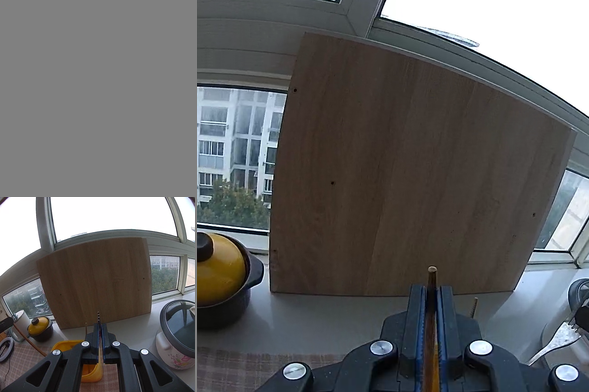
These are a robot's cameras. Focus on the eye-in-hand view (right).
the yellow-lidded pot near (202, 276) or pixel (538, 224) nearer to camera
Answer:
The yellow-lidded pot near (202, 276)
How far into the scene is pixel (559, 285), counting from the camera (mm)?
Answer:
688 millimetres
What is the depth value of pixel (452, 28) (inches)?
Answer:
18 inches
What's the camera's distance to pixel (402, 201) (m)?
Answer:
0.45 metres
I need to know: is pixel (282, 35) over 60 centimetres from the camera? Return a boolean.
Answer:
False
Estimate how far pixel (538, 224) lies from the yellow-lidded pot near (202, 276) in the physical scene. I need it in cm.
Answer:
64 centimetres
